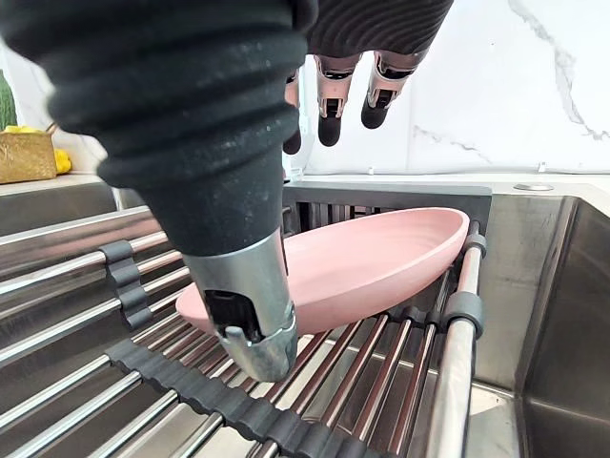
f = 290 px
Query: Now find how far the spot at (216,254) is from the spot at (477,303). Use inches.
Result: around 4.2 in
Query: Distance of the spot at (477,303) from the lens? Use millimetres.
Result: around 115 mm
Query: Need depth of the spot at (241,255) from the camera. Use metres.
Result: around 0.061 m
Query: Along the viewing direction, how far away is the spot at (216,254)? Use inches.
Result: around 2.4 in
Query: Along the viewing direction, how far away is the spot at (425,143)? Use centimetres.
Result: around 40.9 cm
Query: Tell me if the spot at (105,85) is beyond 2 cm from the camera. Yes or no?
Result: yes
